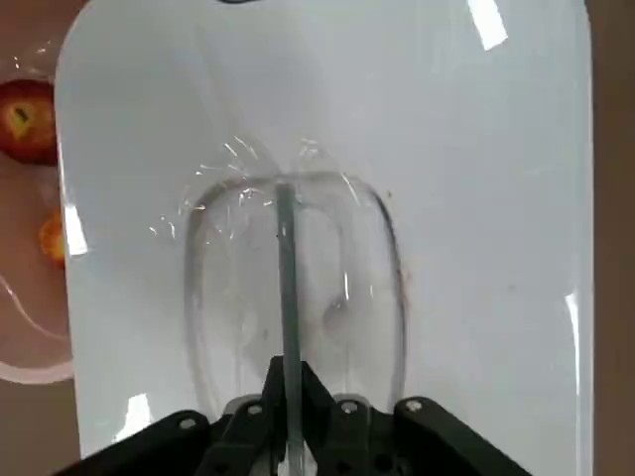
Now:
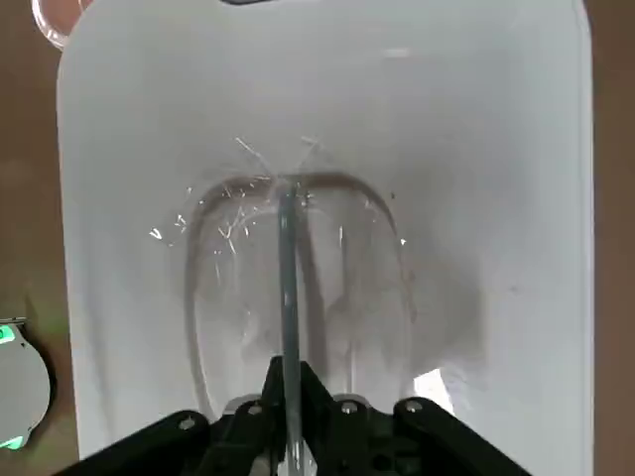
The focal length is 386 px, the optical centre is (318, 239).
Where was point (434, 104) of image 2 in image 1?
out of view
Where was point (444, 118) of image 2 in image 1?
out of view
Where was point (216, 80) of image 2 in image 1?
out of view
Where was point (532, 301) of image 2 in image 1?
out of view
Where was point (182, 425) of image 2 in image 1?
on the gripper
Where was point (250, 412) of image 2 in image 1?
on the gripper
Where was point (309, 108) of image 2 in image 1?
out of view
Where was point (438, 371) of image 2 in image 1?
out of view
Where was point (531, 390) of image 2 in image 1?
out of view
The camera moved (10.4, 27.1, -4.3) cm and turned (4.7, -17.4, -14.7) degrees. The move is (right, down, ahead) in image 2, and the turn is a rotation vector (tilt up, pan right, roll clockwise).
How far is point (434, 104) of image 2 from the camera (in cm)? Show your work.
In image 1: out of view, so can't triangulate
Depth by eye ≈ 16.3 cm
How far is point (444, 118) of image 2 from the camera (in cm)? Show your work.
In image 1: out of view, so can't triangulate
Depth by eye ≈ 16.3 cm
